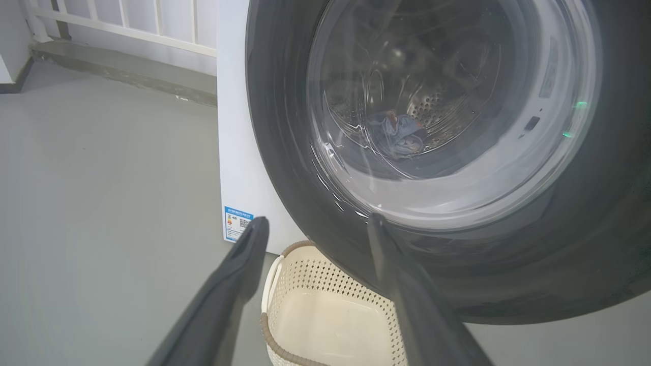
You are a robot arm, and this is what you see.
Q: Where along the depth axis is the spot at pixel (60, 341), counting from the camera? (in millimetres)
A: 372 millimetres.
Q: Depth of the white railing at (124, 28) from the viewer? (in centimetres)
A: 101.4 centimetres.
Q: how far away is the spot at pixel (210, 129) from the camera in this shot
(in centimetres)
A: 95.8 centimetres.
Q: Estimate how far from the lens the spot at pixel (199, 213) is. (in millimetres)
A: 650 millimetres.
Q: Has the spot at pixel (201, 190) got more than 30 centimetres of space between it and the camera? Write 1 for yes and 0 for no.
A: 1
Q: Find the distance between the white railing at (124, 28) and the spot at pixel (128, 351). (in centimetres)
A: 123.1 centimetres.
